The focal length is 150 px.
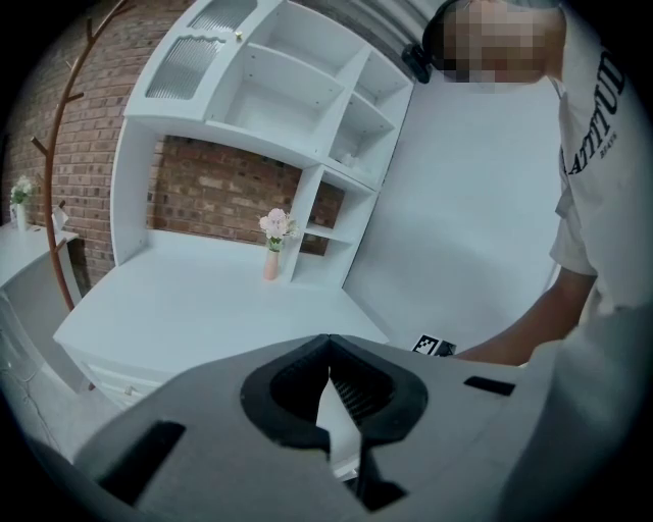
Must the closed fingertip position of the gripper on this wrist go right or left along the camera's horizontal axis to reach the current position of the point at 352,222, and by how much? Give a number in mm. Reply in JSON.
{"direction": "right", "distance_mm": 123}

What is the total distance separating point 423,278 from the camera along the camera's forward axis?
721 millimetres

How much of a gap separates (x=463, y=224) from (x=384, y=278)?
1.772ft

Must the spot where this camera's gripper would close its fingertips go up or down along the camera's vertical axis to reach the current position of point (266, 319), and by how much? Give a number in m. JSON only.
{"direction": "down", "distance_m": 0.127}

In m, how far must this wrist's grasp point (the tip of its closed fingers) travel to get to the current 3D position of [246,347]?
0.340

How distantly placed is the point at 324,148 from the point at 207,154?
54.4 centimetres

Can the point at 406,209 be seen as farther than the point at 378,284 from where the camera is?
No

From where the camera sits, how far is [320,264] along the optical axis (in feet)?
2.911

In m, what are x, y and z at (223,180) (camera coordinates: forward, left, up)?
(0.603, 0.482, 0.379)

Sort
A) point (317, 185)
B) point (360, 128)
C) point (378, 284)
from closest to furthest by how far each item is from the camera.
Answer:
point (317, 185) < point (360, 128) < point (378, 284)

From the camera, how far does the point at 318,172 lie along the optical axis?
0.509 m

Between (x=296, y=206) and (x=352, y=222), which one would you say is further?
(x=352, y=222)

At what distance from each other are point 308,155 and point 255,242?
537 millimetres

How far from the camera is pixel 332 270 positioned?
83.8cm

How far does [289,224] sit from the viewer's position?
1.770 feet

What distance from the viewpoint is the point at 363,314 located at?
2.067 feet

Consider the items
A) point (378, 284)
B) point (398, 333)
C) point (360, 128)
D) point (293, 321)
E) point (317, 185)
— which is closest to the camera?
point (293, 321)

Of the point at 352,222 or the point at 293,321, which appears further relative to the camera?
the point at 352,222

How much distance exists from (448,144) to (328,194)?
76.9cm

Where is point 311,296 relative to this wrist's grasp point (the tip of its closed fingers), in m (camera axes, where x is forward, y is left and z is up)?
(0.522, 0.068, -0.096)

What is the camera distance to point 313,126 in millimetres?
564

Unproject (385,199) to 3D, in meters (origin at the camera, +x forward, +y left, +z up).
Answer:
(0.983, -0.408, 0.425)

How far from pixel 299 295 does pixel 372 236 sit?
0.699 meters

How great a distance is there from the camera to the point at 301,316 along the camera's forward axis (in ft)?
1.645

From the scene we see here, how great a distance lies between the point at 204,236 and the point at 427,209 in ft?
3.879

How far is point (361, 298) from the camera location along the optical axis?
3.526ft

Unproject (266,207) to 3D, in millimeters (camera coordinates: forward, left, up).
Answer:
(750, 308, 278)
